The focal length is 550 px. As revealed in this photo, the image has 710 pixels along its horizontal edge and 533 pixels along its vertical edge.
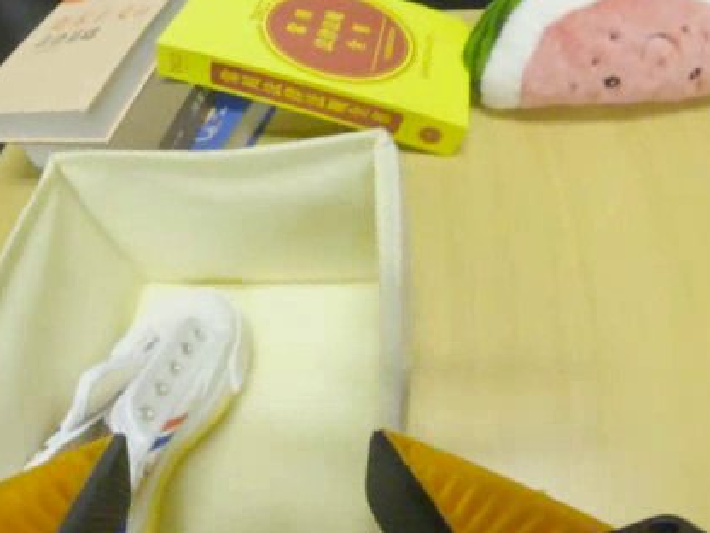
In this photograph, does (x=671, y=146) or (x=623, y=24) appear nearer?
(x=623, y=24)

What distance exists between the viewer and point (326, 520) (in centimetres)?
28.6

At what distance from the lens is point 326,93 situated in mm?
416

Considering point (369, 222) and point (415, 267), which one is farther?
point (415, 267)

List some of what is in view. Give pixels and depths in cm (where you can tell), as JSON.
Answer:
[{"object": "beige book", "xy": [79, 55], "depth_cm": 41.9}, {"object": "open cream fabric storage box", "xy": [4, 310], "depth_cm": 24.0}, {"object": "small white plush", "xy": [654, 35], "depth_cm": 38.1}, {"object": "pale wooden bench", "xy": [603, 258], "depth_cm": 37.8}, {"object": "white canvas lace-up shoe", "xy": [159, 393]}, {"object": "yellow book", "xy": [328, 52], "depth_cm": 43.0}]

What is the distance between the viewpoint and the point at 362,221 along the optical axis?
30.3cm

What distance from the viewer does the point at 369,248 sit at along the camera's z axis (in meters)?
0.329

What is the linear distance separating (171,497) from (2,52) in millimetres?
865

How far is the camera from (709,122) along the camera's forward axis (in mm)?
448

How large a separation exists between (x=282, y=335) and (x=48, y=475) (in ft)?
0.799

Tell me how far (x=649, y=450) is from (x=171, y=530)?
0.968 feet

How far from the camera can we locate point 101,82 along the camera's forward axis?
1.271 feet

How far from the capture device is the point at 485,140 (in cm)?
45.8

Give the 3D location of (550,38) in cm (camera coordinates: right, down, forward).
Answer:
(16.9, -20.5, 39.6)

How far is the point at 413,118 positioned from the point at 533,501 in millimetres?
368

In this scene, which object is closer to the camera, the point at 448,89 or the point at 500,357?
the point at 500,357

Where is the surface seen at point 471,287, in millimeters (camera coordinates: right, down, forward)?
(81, 18, 376)

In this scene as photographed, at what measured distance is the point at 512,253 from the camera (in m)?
0.388
